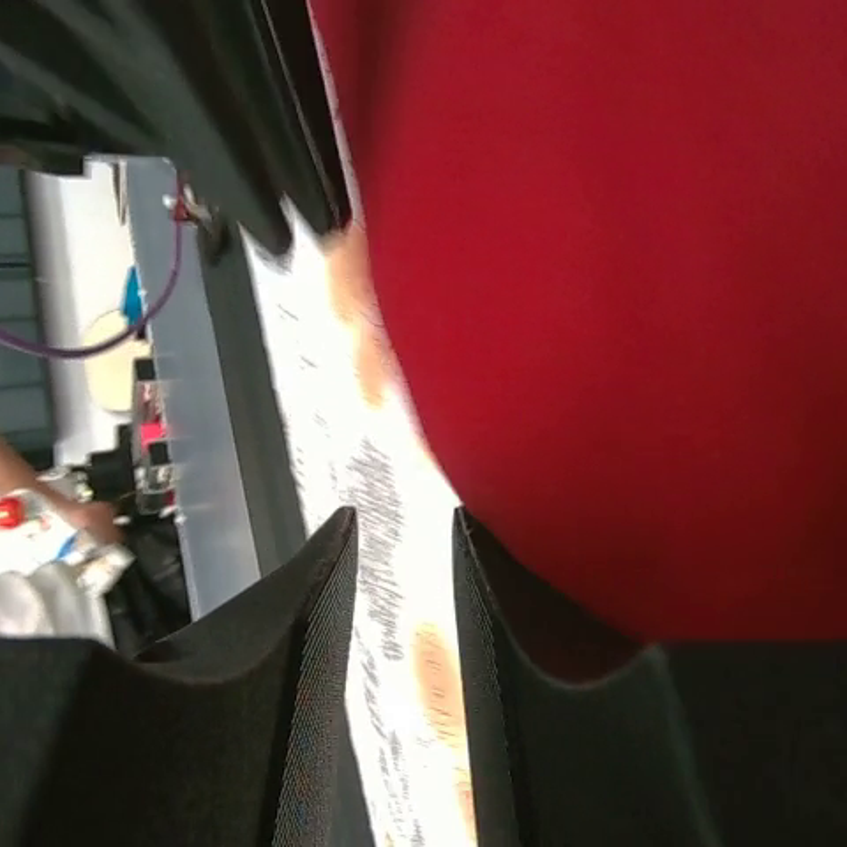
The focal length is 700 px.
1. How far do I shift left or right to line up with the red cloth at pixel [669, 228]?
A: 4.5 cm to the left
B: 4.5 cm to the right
B
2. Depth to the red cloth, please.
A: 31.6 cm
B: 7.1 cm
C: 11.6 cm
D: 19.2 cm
C
